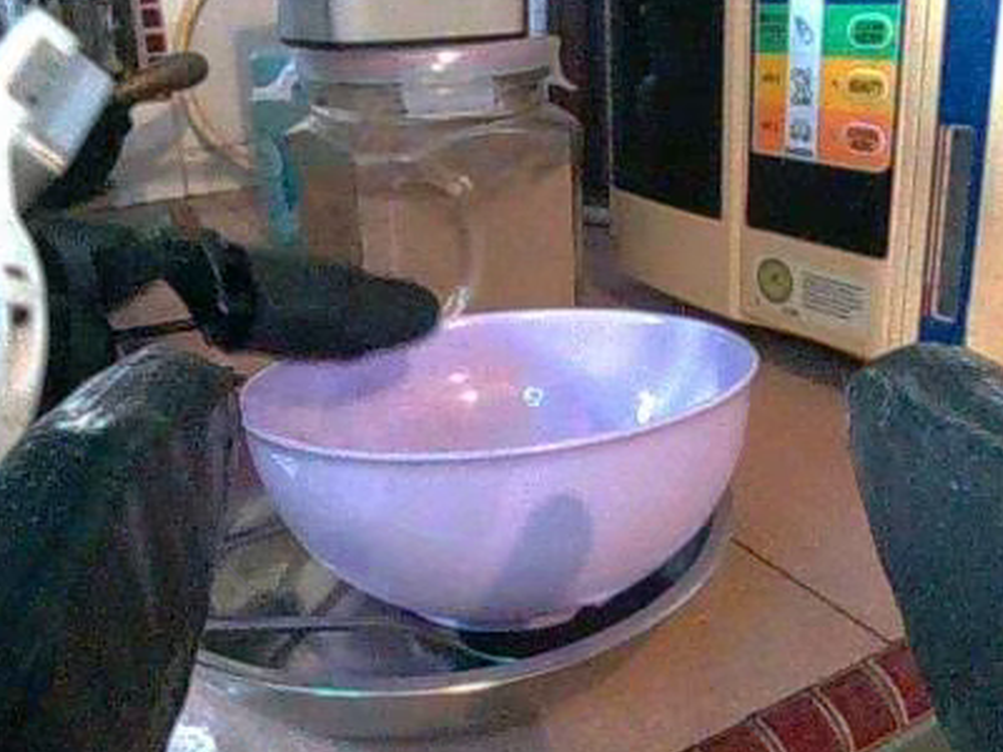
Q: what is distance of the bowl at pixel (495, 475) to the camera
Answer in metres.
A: 0.22 metres
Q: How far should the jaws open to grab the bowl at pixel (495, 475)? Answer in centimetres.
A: 12 centimetres
